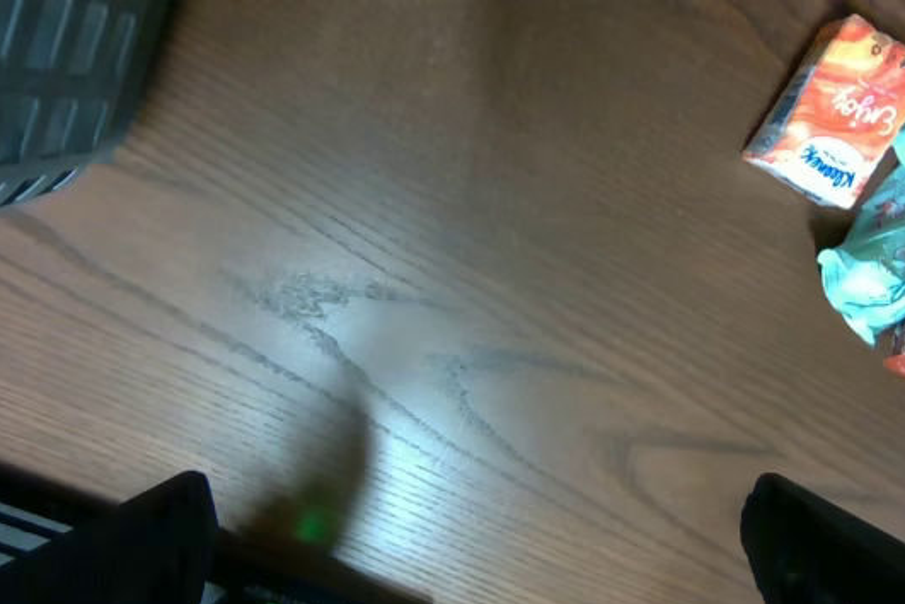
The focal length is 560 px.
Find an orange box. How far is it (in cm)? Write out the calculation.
Pixel: (861, 79)
Opposite edges: (791, 80), (890, 143)
Size in the image = √((890 - 791)² + (143 - 80)²) = 117 px
True size ≈ 5.4 cm
Depth = focal length · true size / size in the image = 560 · 5.4 / 117 = 25.8 cm
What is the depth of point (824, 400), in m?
0.33
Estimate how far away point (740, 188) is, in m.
0.29
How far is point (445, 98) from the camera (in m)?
0.28
